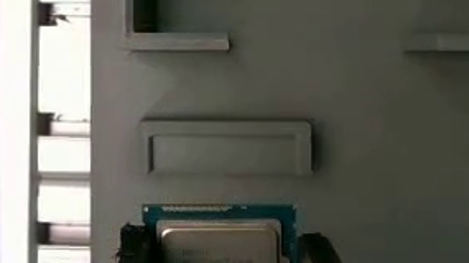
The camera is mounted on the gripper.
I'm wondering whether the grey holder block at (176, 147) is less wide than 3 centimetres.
Yes
